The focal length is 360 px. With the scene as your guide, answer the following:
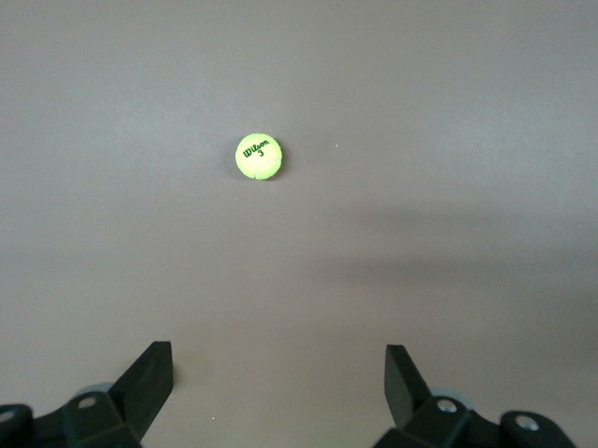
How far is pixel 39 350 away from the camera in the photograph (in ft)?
2.091

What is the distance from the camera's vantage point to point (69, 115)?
1.880 ft

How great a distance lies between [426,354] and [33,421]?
2.084 ft

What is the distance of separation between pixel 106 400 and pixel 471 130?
2.006 ft

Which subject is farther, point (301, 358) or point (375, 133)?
point (301, 358)

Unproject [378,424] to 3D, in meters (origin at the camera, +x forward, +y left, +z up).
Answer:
(0.662, -0.142, -0.361)

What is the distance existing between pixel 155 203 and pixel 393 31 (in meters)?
0.467

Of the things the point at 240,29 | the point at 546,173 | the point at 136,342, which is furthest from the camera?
the point at 136,342

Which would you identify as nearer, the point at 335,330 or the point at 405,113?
the point at 405,113

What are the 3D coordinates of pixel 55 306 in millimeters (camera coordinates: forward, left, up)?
(625, 429, -137)

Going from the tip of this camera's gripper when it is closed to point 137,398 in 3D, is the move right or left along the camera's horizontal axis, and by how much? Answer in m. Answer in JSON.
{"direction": "left", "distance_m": 0.045}

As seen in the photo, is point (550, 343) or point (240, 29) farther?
point (550, 343)

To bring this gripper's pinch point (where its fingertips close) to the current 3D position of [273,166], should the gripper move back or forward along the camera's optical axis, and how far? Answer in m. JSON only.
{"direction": "forward", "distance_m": 0.371}

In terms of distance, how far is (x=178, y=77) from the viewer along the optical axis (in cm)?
56.4

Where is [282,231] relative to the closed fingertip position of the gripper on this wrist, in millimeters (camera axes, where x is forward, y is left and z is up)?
(440, 22, 56)

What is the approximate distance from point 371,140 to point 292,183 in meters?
0.144

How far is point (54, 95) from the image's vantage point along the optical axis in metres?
0.568

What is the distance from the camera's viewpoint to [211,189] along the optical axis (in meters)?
0.592

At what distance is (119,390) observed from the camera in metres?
0.115

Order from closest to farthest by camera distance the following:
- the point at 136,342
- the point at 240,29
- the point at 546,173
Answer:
the point at 240,29
the point at 546,173
the point at 136,342

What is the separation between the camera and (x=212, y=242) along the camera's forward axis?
1.991 ft

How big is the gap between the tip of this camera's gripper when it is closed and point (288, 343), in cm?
49.3

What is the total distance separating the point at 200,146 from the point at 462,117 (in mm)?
423

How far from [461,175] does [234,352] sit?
0.490 metres

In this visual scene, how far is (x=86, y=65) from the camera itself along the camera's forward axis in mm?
561

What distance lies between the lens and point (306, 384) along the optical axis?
0.649 m

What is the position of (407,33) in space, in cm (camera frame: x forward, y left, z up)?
(55.4, -16.3, 30.1)
